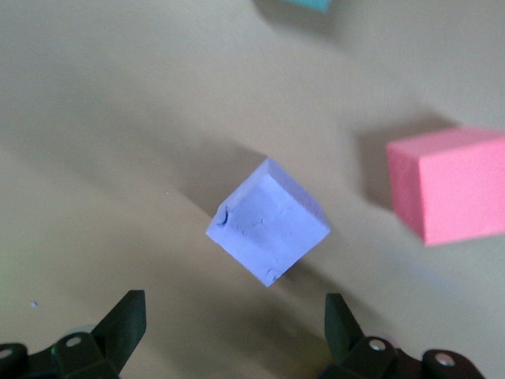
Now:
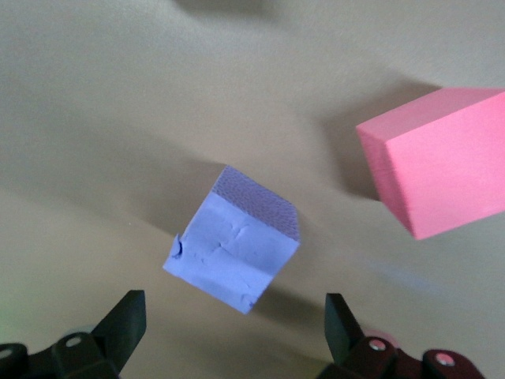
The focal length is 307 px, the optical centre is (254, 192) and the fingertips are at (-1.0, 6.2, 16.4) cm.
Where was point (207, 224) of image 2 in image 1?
[255, 201]
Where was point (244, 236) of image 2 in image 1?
[285, 217]
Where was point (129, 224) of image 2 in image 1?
[166, 193]
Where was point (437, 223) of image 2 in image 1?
[446, 233]
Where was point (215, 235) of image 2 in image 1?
[260, 212]
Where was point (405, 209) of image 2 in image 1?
[421, 217]
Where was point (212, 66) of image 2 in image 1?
[276, 70]
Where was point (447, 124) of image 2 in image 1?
[468, 153]
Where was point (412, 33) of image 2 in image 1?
[448, 76]
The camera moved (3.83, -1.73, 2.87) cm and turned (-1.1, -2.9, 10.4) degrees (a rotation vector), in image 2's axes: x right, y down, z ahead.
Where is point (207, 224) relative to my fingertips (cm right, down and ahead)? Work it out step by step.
Same point in image 1: (255, 201)
Lens distortion: small
With the camera's turn undone = (255, 201) rotated by (1.1, 2.9, -10.4) degrees = (272, 193)
Disparity in x = 272 - 207 = 65 px
Pixels from centre = 272 - 254 = 18 px
Depth = (focal length * move right - pixels from centre * move ahead) / disparity = (307 * 3.83 - 18 * 2.87) / 65 = (1175.81 - 51.66) / 65 = 1124.15 / 65 = 17.3 cm
Right of the camera = (x - centre x) * depth / focal length = (207 - 254) * 17.3 / 307 = -2.6 cm
Down from the camera = (y - centre y) * depth / focal length = (224 - 192) * 17.3 / 307 = 1.8 cm
Offset = (right, down, depth) - fingertips = (-2.6, 1.8, 17.3) - (-1.0, 6.2, 16.4) = (-1.6, -4.4, 0.9) cm
Between the fingers? no
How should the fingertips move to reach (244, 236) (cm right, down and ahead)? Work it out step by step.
Same point in image 1: (285, 217)
Lens distortion: small
With the camera's turn undone = (285, 217) rotated by (1.1, 2.9, -10.4) degrees = (304, 204)
Disparity in x = 304 - 244 = 60 px
Pixels from centre = 304 - 254 = 50 px
Depth = (focal length * move right - pixels from centre * move ahead) / disparity = (307 * 3.83 - 50 * 2.87) / 60 = (1175.81 - 143.5) / 60 = 1032.31 / 60 = 17.2 cm
Right of the camera = (x - centre x) * depth / focal length = (244 - 254) * 17.2 / 307 = -0.6 cm
Down from the camera = (y - centre y) * depth / focal length = (236 - 192) * 17.2 / 307 = 2.5 cm
Offset = (right, down, depth) - fingertips = (-0.6, 2.5, 17.2) - (-1.0, 6.2, 16.4) = (0.4, -3.7, 0.8) cm
Between the fingers? no
